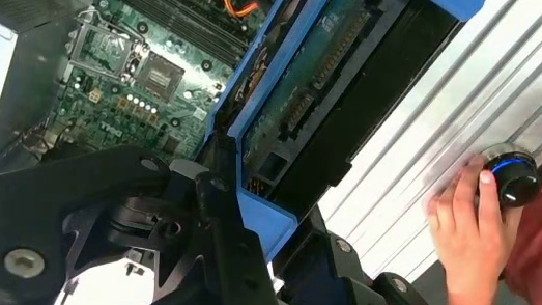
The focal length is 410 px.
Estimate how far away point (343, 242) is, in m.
0.127
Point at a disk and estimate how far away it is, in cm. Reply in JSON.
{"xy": [317, 87], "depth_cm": 11.6}
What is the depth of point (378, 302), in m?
0.097
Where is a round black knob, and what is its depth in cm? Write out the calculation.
Position in the image: (511, 179)
Edges: (501, 143), (525, 204)
Apparent span = √((525 - 501)² + (204 - 143)²) = 66 px
Physical span ≈ 7.5 cm
Depth = focal length × physical span / apparent span = 410 × 7.5 / 66 = 46.6 cm
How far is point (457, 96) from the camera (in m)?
0.463
